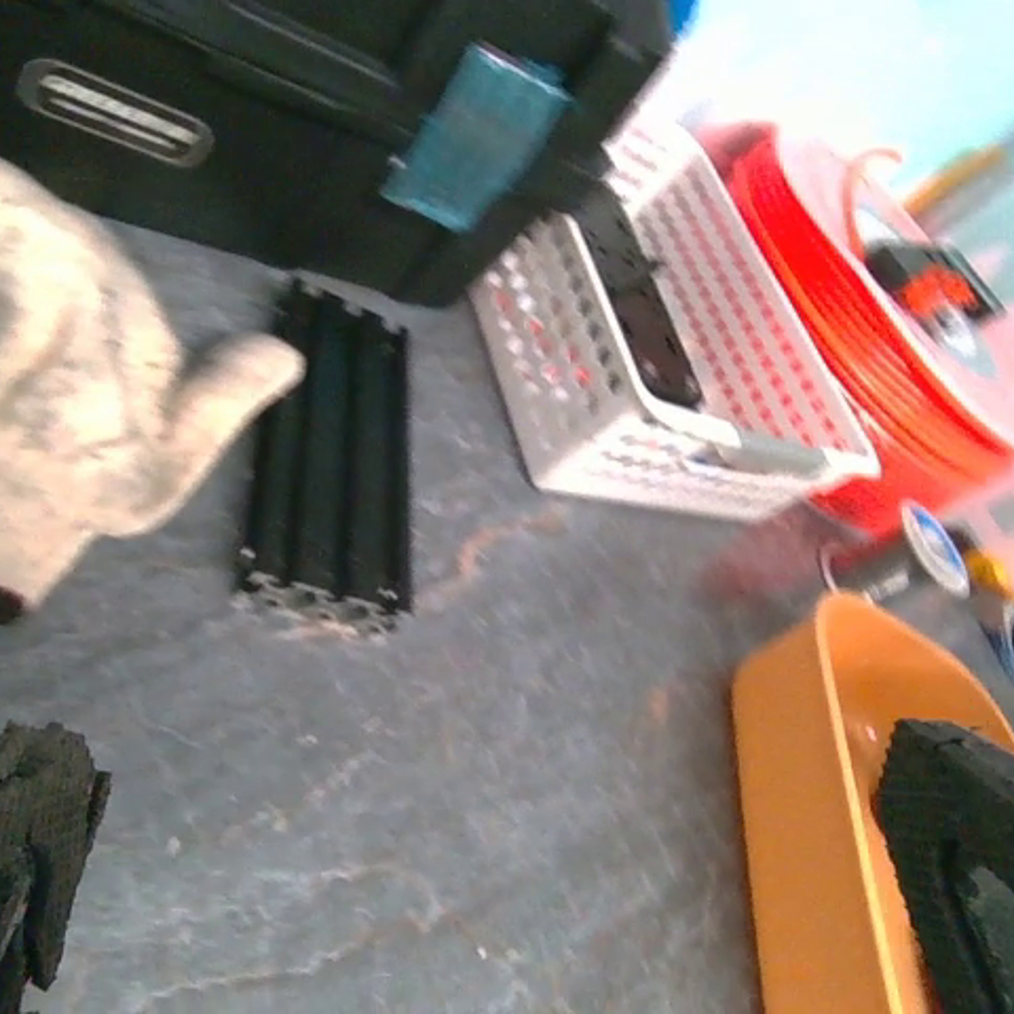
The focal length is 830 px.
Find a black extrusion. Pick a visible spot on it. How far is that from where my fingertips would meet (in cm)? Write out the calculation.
Where the fingertips would meet: pixel (498, 805), depth ≈ 9.5 cm
Black extrusion: pixel (326, 527), depth ≈ 29.6 cm
Forward = object depth - fingertip depth = 29.6 - 9.5 = 20.1 cm
Right of the fingertips ≈ -6.0 cm
Down from the fingertips ≈ -3.0 cm
Total distance = √(forward² + right² + down²) = √(20.1² + (-6.0)² + (-3.0)²) = 21.2 cm
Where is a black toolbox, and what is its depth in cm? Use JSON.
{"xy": [233, 125], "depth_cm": 31.2}
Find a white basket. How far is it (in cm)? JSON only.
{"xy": [571, 347], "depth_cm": 39.2}
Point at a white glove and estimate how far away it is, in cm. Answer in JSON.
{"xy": [49, 432], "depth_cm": 25.2}
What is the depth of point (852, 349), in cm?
52.8
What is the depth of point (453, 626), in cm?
33.5
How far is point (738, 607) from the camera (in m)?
0.465
